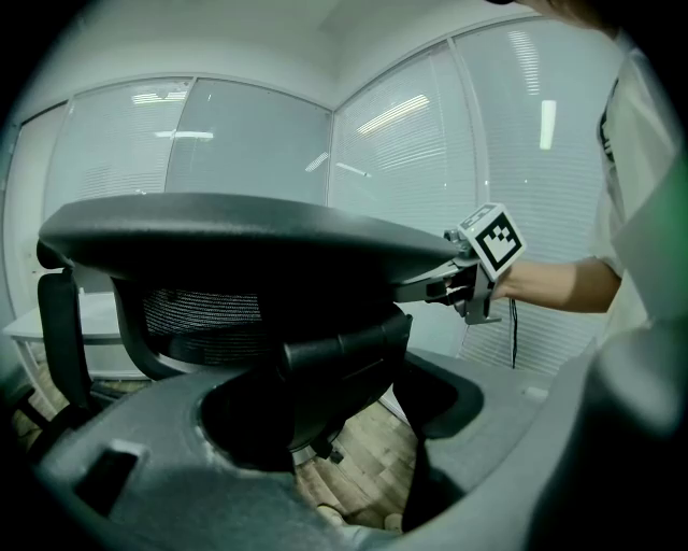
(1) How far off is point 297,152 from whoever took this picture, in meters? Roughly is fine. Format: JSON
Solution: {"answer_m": 1.14}
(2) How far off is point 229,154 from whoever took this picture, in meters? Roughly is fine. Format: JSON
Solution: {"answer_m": 0.85}
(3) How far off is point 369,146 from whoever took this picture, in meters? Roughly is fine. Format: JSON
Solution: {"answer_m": 0.94}
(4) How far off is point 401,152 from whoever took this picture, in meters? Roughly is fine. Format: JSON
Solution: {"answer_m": 0.77}
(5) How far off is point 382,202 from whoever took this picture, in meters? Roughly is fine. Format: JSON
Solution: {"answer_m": 0.93}
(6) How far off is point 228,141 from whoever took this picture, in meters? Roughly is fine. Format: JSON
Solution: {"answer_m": 0.82}
